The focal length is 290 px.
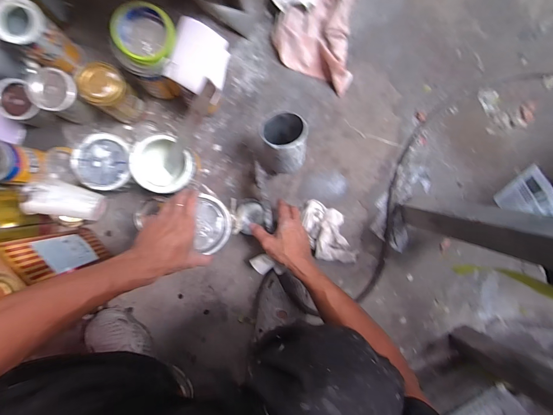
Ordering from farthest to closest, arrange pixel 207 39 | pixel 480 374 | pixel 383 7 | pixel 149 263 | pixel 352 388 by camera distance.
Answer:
pixel 383 7, pixel 480 374, pixel 207 39, pixel 149 263, pixel 352 388

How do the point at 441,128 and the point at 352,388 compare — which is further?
the point at 441,128

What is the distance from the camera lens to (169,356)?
0.653 meters

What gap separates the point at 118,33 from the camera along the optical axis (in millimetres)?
474

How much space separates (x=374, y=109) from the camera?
69.4cm

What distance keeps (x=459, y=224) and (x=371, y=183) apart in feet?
0.785

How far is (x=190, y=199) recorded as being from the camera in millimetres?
467

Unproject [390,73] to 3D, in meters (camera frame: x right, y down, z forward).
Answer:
(0.275, -0.325, 0.692)

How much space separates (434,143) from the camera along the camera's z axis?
72.2 cm

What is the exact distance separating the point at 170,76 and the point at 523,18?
873 millimetres

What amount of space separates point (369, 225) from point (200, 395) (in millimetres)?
555

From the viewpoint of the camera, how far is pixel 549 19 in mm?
764

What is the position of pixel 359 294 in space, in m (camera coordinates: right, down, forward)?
(0.202, 0.211, 0.693)

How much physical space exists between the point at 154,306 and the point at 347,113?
2.078 ft

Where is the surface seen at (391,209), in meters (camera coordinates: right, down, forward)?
(0.278, 0.006, 0.692)

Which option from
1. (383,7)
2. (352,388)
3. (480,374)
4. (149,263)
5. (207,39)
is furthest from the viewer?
(383,7)

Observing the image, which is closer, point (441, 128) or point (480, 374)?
point (480, 374)

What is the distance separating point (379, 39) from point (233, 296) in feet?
2.287

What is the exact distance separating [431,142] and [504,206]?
0.943 ft

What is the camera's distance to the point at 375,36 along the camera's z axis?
26.75 inches

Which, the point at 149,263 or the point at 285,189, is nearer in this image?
the point at 149,263

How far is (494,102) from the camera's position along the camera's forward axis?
0.750m

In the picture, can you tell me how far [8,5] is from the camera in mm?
472
